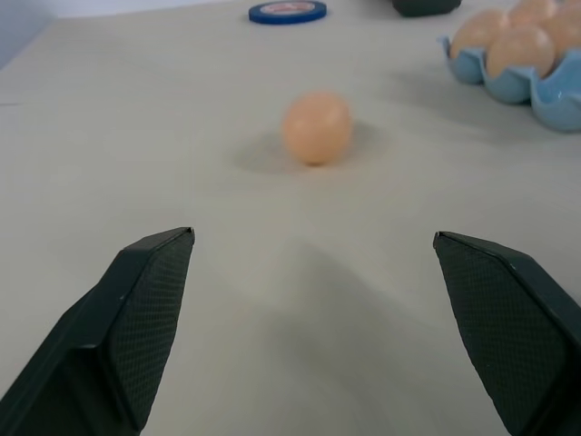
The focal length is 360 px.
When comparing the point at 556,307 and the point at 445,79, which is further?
the point at 445,79

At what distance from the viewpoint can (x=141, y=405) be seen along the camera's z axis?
0.067m

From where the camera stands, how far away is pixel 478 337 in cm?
7.9

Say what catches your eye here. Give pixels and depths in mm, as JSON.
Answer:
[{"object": "egg", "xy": [317, 127], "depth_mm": 196}]

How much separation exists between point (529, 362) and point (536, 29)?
264 mm

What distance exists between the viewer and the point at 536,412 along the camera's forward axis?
6.2cm

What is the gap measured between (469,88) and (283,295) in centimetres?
25.3

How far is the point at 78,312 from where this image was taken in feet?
0.201

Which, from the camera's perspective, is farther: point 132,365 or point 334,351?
point 334,351

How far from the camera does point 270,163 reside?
228 millimetres

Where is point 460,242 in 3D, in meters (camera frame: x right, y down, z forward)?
(0.043, 0.006, 0.089)

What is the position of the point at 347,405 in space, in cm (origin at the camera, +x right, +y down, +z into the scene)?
(1.6, 5.2, 9.9)

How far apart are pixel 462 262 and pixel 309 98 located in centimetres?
14.7

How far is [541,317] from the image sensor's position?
62 mm

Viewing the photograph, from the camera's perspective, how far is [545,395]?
61 mm

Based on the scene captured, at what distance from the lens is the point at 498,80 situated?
252mm

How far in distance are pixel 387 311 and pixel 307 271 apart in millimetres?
39

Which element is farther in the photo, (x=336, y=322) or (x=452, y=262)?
(x=336, y=322)
